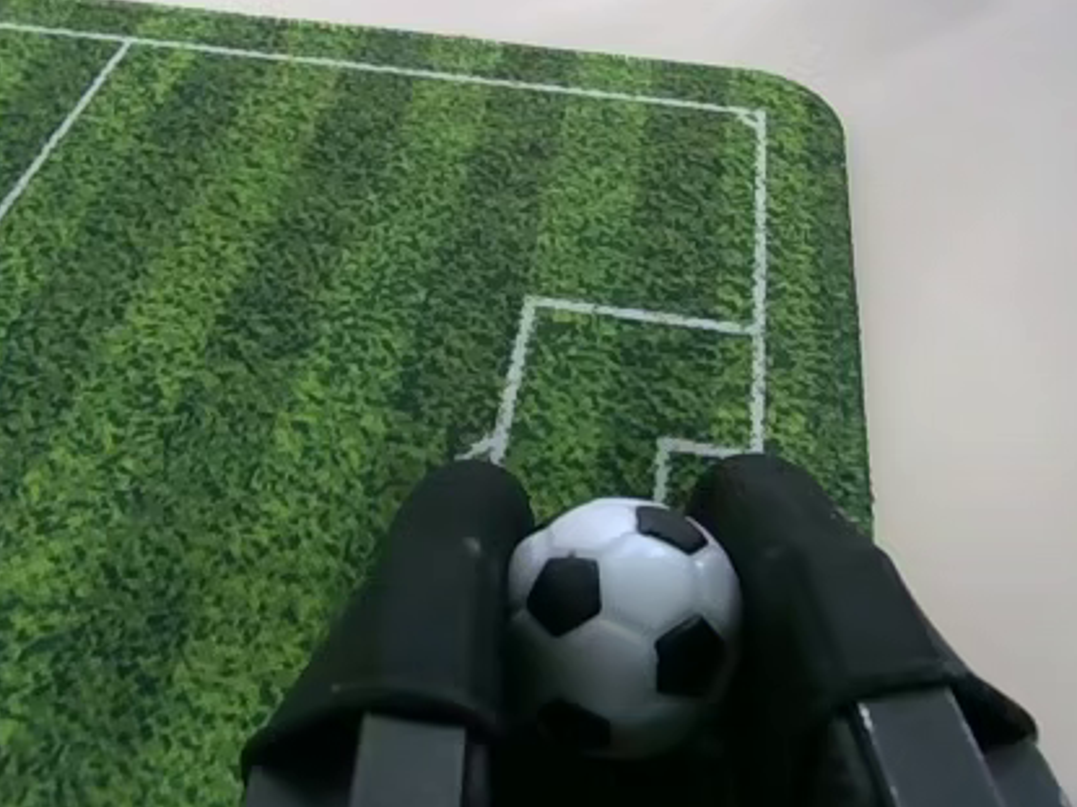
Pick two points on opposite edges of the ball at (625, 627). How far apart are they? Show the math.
Real size: about 2.0 cm
Opposite edges: (625, 499), (625, 756)
Apparent size = 756 - 499 = 257 px
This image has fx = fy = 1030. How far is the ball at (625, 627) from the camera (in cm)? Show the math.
Distance = focal length * real size / apparent size = 1030 * 2.0 / 257 = 8.0 cm
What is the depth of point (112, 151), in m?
0.156
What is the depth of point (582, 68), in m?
0.171
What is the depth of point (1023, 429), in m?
0.126
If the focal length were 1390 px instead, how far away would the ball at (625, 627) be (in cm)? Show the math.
Distance = focal length * real size / apparent size = 1390 * 2.0 / 257 = 10.8 cm
